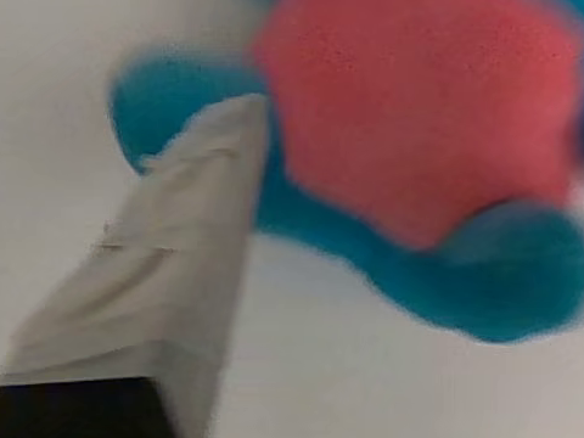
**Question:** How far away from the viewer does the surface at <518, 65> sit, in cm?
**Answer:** 16.3

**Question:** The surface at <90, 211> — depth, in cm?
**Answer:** 22.4

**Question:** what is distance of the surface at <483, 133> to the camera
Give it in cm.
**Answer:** 16.2

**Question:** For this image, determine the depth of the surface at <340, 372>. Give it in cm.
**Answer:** 21.6

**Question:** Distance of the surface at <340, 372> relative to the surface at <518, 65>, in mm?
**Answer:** 98

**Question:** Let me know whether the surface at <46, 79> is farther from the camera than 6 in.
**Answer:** Yes

